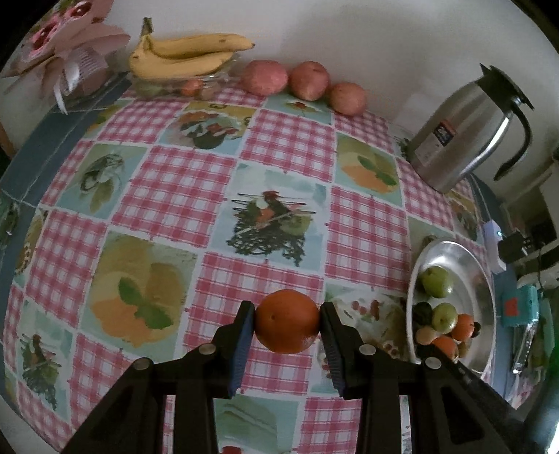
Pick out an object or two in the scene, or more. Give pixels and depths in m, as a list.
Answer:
- checked tablecloth (193,188): 0.240 m
- orange (287,320): 0.099 m

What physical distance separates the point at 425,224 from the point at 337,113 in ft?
0.827

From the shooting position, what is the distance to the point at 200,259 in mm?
207

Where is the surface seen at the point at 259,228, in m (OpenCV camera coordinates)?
(-0.021, 0.001, 0.234)

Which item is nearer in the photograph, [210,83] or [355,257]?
[355,257]

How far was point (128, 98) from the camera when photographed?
0.299 meters

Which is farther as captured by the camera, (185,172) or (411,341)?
(185,172)

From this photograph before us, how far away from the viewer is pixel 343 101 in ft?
1.120

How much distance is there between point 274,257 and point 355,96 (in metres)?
0.316

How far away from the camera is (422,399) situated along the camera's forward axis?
4.2 centimetres

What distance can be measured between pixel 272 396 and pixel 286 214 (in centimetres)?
18.8

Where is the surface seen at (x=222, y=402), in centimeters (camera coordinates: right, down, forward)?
(-5.3, 15.4, 14.9)

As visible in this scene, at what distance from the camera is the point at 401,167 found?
0.338m

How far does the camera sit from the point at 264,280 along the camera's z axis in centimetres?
21.1

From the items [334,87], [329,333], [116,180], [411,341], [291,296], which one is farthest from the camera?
[334,87]

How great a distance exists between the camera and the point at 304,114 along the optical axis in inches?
13.41

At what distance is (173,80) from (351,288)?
15.44 inches

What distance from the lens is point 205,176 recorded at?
25.0 centimetres
